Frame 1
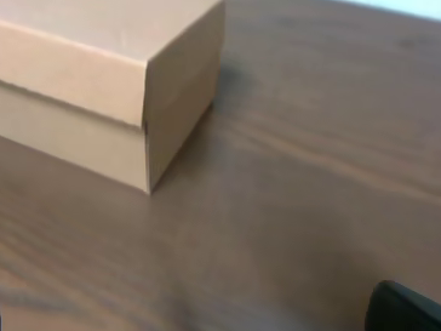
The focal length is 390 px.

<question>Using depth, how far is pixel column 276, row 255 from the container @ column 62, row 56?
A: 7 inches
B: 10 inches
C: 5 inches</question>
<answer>A</answer>
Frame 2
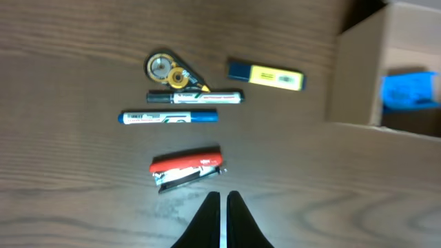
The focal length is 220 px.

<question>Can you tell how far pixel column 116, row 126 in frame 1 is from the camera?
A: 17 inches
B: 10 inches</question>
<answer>B</answer>
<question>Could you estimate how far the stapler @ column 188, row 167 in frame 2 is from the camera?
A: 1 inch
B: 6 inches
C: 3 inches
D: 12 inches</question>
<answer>D</answer>
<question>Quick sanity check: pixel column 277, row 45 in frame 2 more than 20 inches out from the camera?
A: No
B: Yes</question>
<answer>A</answer>
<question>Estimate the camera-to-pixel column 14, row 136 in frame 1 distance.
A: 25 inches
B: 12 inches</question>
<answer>B</answer>
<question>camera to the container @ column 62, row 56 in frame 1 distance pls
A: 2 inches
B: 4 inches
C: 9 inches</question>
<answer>C</answer>
